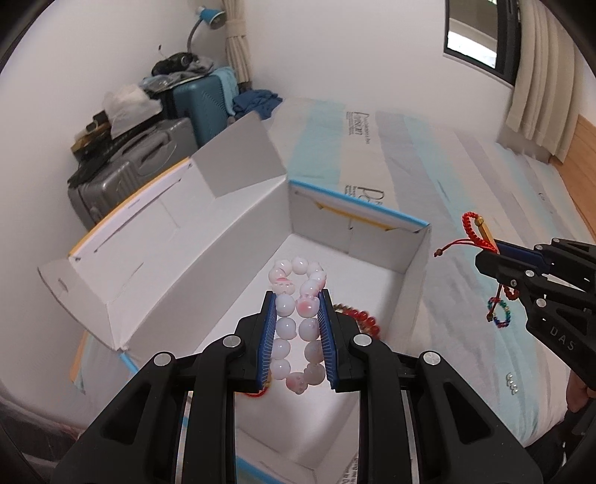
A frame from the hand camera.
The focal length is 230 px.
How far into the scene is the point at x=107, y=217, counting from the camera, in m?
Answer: That's 0.317m.
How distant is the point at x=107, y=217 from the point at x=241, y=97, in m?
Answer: Best guess: 0.839m.
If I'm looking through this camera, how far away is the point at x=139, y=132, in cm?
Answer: I'd estimate 54.3cm.
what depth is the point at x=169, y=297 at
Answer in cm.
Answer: Roughly 21.6cm from the viewpoint.
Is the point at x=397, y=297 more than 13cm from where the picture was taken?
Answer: yes
